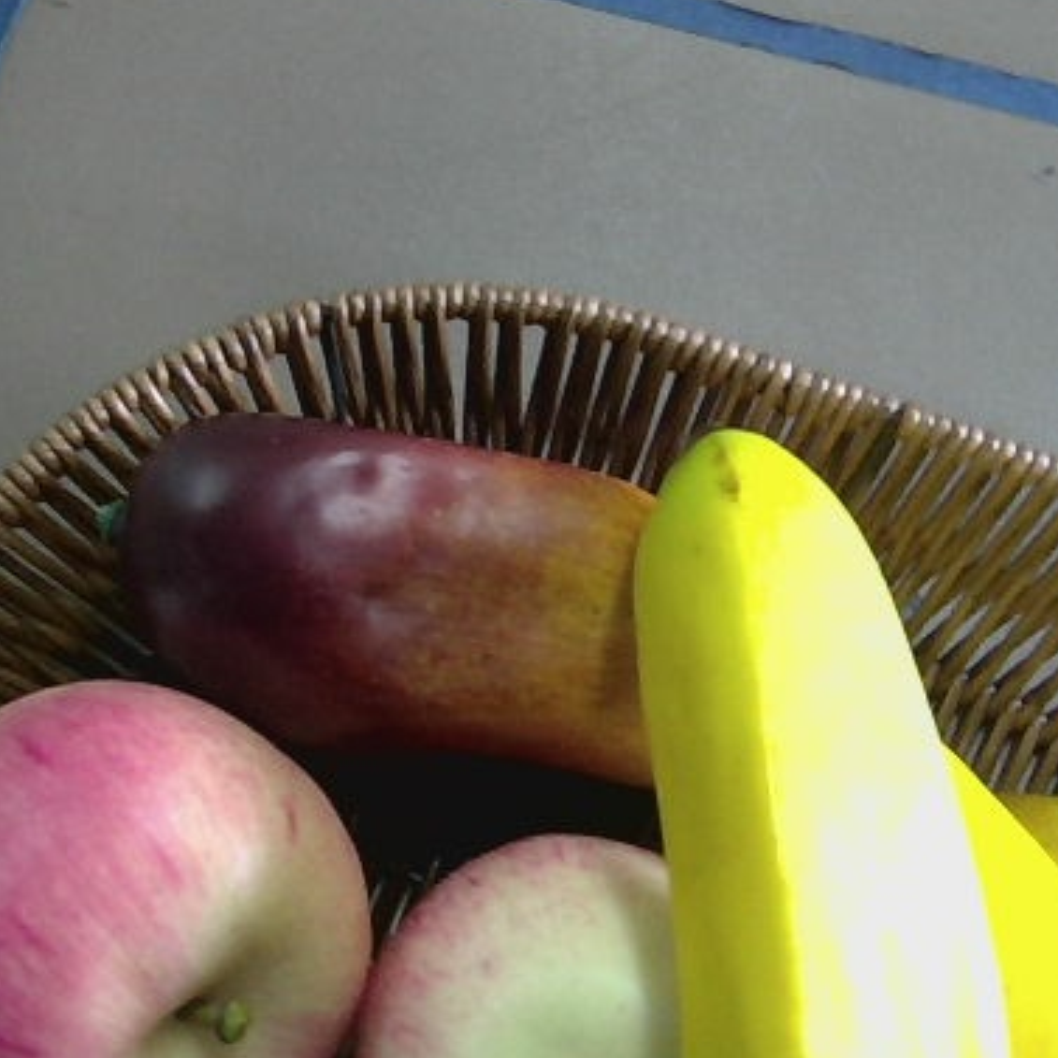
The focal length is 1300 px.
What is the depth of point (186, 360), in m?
0.25
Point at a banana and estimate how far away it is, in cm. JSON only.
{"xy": [846, 1034], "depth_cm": 16.0}
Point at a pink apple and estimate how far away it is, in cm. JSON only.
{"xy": [116, 944], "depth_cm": 18.6}
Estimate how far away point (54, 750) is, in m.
0.20
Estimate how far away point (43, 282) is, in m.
0.30
